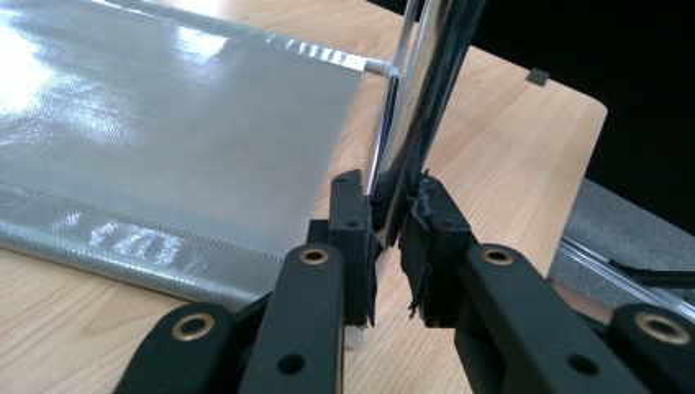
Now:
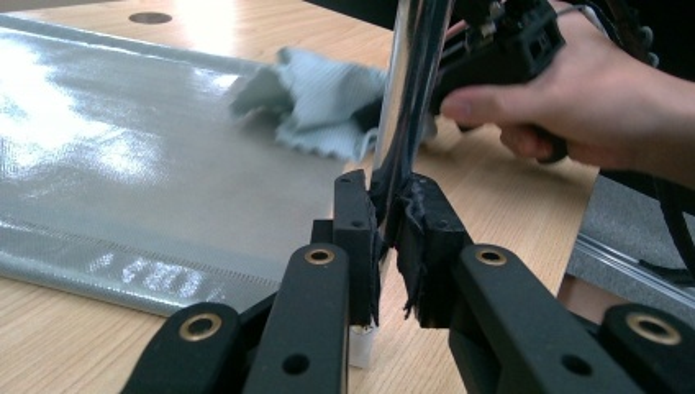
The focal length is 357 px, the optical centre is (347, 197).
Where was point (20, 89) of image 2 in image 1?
out of view
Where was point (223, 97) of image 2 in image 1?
[211, 59]
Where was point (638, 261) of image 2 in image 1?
[608, 261]
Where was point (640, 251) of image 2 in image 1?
[610, 251]
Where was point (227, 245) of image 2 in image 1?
[209, 212]
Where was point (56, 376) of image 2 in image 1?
out of view
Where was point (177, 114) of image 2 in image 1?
[160, 72]
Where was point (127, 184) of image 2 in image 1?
[99, 141]
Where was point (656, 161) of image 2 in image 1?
moved
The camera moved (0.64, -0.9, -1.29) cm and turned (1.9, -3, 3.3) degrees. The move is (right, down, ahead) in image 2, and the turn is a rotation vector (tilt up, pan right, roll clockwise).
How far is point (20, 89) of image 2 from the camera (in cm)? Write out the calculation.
In image 1: out of view, so can't triangulate
Estimated depth ≈ 27.8 cm
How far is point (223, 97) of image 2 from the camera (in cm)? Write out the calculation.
In image 1: (211, 59)
Lens distortion: small
With the camera's turn undone = (211, 59) rotated by (-1.9, 3, -3.3) degrees = (226, 82)
Disparity in y = 82 − 97 = -15 px
Pixels from centre = 82 − 197 = -115 px
Depth = (focal length × move down − pixels from centre × move ahead) ÷ disparity = (357 × (-0.9) − (-115) × (-1.29)) ÷ (-15) = (-321.3 − 148.35) ÷ (-15) = -469.65 ÷ (-15) = 31.3 cm
